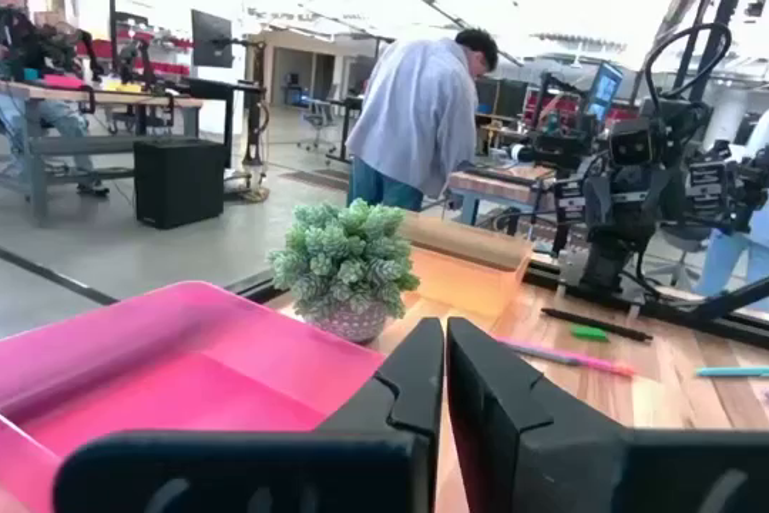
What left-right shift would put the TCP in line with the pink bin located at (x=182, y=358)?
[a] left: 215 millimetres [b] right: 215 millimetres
[a]
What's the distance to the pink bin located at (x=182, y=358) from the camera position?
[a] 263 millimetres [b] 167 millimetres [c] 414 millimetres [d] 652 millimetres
[c]
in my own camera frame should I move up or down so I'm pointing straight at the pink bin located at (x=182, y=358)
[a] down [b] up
[a]
